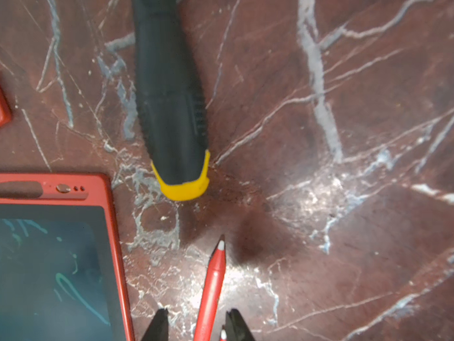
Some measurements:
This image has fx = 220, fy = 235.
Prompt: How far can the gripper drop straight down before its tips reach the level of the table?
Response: The tips are 2.7 centimetres up.

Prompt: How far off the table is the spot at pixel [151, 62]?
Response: Its height is 2.3 centimetres.

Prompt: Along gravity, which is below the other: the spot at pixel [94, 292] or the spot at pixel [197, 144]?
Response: It's the spot at pixel [94, 292].

